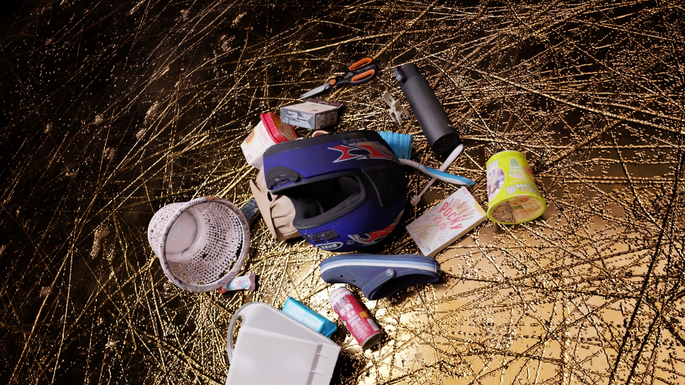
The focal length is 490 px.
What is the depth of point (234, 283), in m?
1.19
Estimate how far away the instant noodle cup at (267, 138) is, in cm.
129.2
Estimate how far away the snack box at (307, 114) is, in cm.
128.1
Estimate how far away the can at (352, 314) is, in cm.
103.4
